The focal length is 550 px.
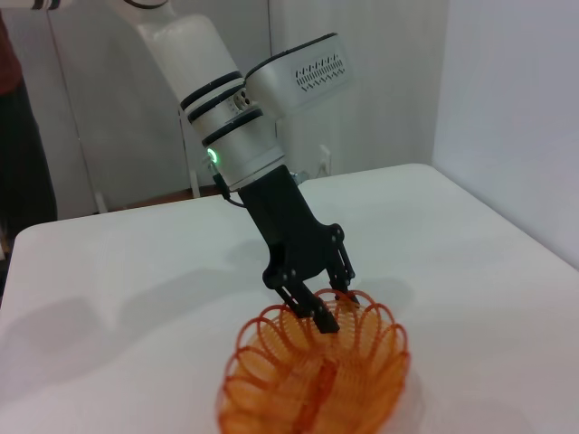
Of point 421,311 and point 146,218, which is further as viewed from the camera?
point 146,218

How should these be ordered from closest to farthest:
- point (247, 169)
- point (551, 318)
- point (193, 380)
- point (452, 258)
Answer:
1. point (247, 169)
2. point (193, 380)
3. point (551, 318)
4. point (452, 258)

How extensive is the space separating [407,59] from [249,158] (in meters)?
0.78

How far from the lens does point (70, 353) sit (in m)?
0.52

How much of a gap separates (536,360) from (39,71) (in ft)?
5.64

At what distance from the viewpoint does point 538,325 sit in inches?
22.12

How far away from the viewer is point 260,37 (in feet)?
6.57

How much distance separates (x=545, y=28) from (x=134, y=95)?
1.55 m

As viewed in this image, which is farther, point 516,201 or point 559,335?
point 516,201

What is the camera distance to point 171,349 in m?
0.53

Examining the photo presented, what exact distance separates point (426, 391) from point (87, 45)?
165.8cm

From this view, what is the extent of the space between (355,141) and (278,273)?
1027 mm

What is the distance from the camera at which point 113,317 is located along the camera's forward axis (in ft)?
1.85

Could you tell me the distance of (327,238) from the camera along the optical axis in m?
0.46

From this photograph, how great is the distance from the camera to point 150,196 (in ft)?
6.94

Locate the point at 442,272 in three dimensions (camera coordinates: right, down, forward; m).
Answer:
(0.172, 0.063, 0.643)

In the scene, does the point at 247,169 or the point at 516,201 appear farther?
the point at 516,201

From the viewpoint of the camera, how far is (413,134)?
1.13m

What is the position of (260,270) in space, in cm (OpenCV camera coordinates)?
(-4.1, 6.1, 64.1)

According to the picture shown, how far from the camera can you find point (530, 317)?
1.881 feet

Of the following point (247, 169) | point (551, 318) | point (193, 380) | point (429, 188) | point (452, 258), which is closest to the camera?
point (247, 169)

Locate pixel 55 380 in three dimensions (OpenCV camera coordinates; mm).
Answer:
(-212, 143, 490)

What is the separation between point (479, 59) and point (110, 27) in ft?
4.54
